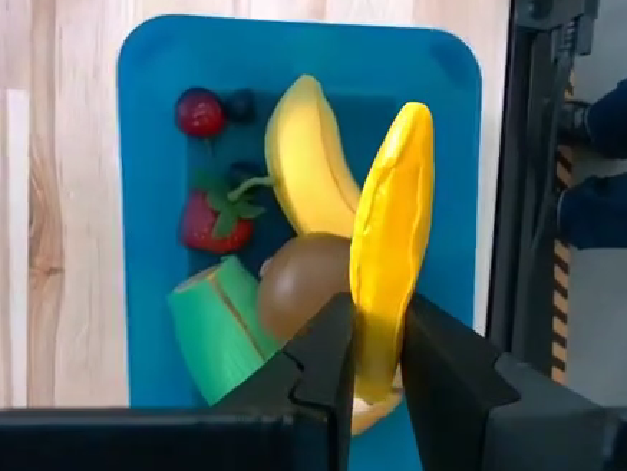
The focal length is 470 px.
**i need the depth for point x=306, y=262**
Roughly 175 millimeters.

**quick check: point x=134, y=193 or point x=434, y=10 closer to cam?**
Point x=134, y=193.

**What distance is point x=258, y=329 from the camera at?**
Roughly 189 millimeters.

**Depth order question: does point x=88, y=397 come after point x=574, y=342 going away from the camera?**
Nope.

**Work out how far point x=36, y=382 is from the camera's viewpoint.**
Roughly 227 millimeters.

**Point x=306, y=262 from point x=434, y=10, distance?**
Roughly 150 millimeters.

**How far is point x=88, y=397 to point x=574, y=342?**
Roughly 1226 millimeters.

